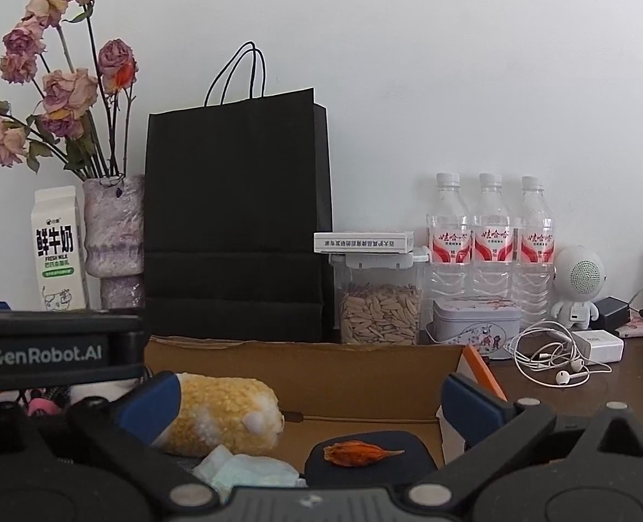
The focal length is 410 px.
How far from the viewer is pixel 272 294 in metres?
0.51

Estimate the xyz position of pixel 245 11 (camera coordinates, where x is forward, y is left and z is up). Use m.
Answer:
(0.580, 0.124, 0.420)

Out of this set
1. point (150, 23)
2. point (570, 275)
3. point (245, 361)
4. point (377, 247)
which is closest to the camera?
point (245, 361)

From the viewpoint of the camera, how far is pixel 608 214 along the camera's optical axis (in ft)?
1.71

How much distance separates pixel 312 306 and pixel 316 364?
17.7cm

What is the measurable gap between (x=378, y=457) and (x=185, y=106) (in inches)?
24.01

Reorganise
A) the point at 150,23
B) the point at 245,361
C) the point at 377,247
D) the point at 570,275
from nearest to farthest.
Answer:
1. the point at 245,361
2. the point at 377,247
3. the point at 570,275
4. the point at 150,23

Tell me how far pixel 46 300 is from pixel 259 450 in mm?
469

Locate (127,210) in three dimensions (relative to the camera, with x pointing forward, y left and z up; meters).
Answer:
(0.535, 0.277, 0.075)

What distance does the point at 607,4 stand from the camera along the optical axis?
468 mm

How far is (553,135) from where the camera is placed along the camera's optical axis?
1.721 feet

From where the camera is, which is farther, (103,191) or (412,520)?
(103,191)

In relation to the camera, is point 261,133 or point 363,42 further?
point 363,42

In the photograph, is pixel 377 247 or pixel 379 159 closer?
pixel 377 247

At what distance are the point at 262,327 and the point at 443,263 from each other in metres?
0.25

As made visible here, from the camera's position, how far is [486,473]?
6.0 centimetres

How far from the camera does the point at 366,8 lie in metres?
0.55

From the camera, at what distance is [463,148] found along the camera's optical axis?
0.55m

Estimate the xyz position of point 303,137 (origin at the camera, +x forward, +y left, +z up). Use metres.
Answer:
(0.473, 0.022, 0.148)

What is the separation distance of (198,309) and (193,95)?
0.35 meters

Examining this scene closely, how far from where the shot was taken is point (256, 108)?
0.49 m

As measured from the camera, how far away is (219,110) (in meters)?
0.51

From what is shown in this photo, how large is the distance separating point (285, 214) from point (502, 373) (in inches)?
12.39
